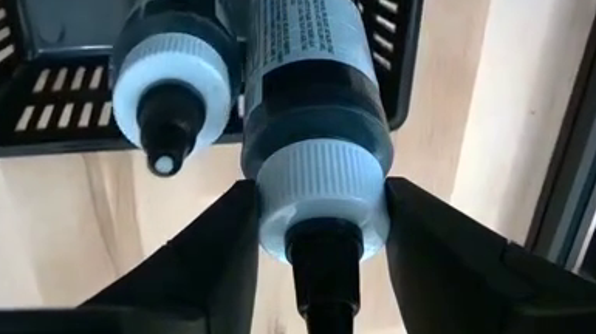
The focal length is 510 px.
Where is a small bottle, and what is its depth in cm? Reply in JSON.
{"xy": [315, 141], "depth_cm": 9.9}
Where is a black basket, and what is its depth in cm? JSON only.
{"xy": [16, 96], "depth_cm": 18.1}
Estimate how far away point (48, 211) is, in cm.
24.0
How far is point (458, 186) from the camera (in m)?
0.268
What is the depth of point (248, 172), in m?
0.108
